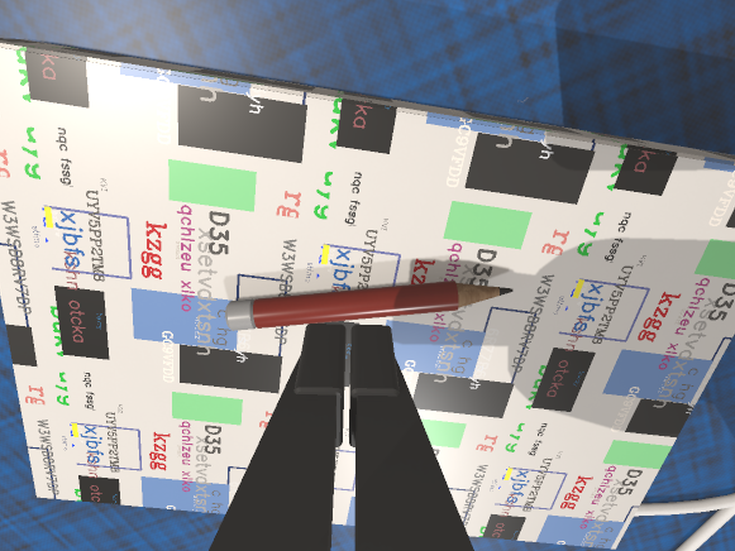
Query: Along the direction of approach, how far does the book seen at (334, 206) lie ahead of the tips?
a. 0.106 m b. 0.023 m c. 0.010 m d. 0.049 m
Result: d
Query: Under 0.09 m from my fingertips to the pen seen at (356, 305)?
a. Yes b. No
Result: a
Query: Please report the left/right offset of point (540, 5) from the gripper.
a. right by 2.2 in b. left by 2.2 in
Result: a
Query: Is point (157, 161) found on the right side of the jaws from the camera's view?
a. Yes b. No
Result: b
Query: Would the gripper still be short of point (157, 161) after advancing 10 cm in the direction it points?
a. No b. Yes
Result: a
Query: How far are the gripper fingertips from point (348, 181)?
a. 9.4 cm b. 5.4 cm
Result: b
